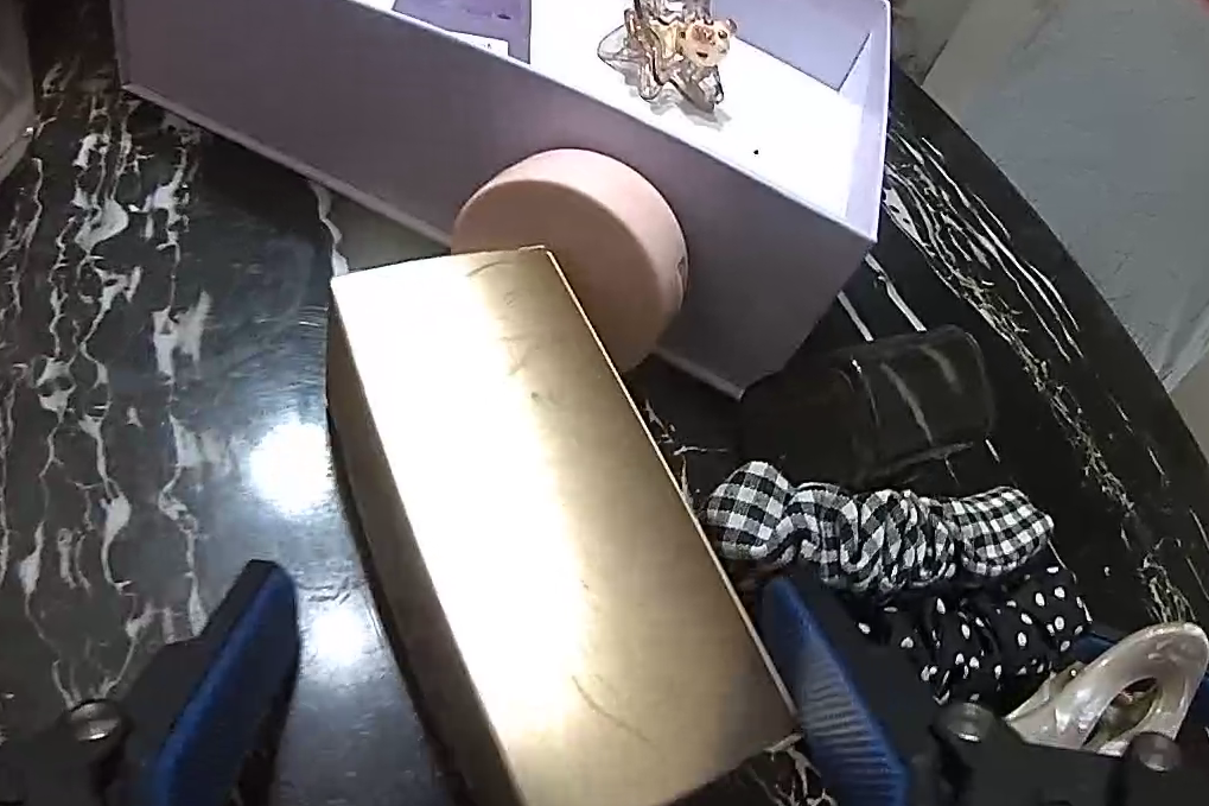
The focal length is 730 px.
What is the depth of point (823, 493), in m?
0.130
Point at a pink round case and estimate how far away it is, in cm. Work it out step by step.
Location: (587, 251)
Edges: (496, 176), (679, 308)
Size in pixels = √((679 − 496)² + (308 − 176)²) = 226 px
Actual size ≈ 4.5 cm
Distance = focal length × actual size ÷ size in pixels = 730 × 4.5 ÷ 226 = 14.5 cm
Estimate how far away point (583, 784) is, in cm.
8.5
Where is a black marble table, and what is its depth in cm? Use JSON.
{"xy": [53, 429], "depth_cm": 13.2}
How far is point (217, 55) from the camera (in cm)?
17.6
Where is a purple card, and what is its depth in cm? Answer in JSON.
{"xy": [469, 1], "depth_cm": 24.0}
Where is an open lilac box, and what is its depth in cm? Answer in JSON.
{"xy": [369, 68], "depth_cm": 16.1}
